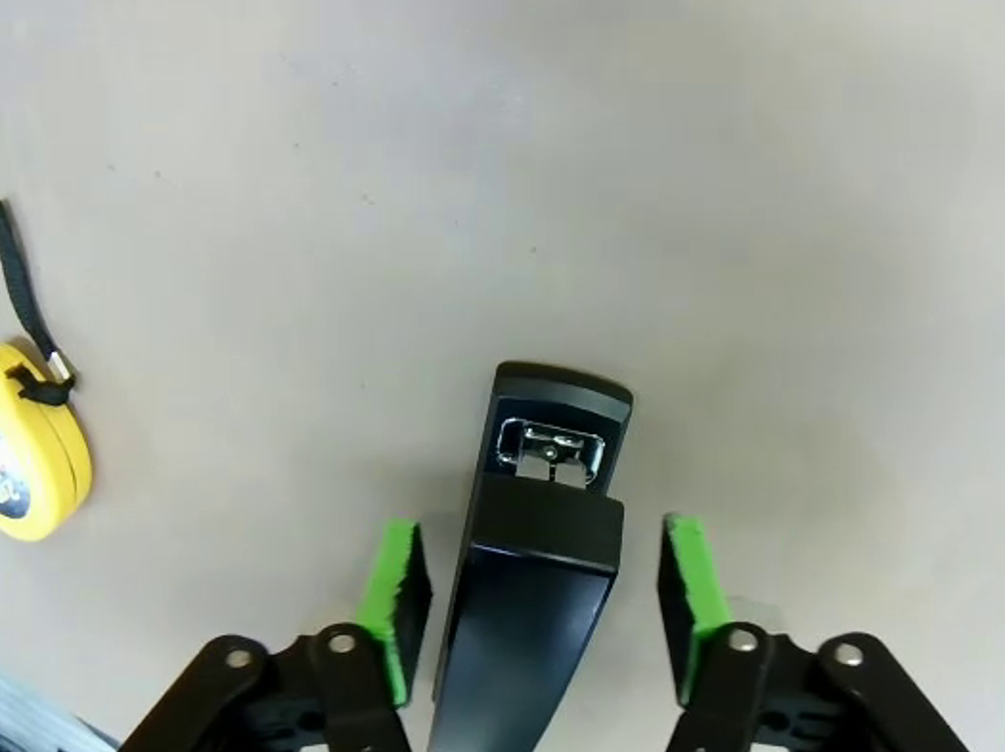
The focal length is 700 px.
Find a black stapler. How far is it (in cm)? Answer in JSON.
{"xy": [533, 626], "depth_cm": 12.6}
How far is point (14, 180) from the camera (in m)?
0.15
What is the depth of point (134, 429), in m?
0.18
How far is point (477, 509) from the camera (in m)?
0.12
